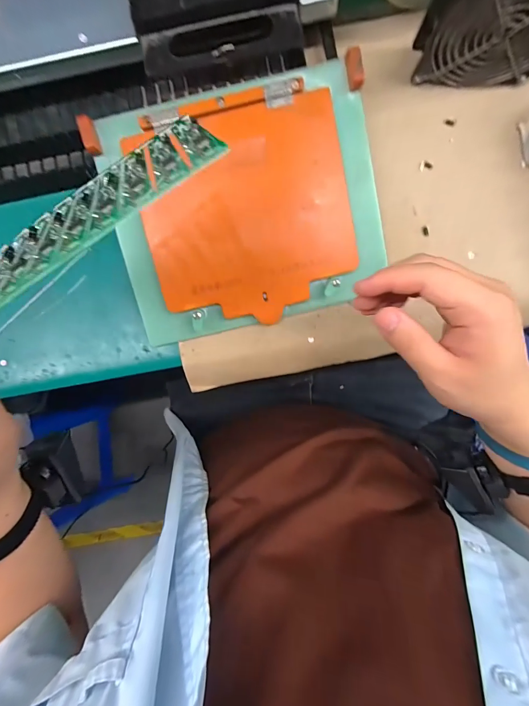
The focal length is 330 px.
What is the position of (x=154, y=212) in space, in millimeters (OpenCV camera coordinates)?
(-102, -130, 304)

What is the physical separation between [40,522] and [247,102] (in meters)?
0.414

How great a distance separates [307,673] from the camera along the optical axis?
0.168 metres

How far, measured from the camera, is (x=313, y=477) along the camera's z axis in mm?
314

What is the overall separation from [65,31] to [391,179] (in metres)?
0.356

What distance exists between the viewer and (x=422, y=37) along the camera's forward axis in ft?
1.065

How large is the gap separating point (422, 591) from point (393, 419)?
30.7 cm

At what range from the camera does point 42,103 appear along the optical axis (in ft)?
1.157

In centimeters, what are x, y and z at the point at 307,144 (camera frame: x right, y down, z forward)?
(4.0, -19.2, 30.1)

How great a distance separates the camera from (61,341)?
351 millimetres

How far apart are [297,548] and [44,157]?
1.455 ft

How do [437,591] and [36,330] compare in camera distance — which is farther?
[36,330]

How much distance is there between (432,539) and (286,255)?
0.274 m

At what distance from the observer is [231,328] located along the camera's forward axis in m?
0.344

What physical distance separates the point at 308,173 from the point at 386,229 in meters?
0.103

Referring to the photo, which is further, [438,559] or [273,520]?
[273,520]

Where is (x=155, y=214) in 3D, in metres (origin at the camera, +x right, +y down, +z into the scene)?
(-0.101, -0.129, 0.304)

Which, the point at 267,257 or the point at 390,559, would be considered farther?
the point at 267,257

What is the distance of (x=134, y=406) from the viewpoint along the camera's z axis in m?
1.056

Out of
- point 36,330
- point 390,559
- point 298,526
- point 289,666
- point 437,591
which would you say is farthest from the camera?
point 36,330

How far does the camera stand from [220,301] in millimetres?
330

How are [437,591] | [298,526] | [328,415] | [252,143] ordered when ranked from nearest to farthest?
[437,591], [298,526], [252,143], [328,415]

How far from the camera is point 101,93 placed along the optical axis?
1.156ft
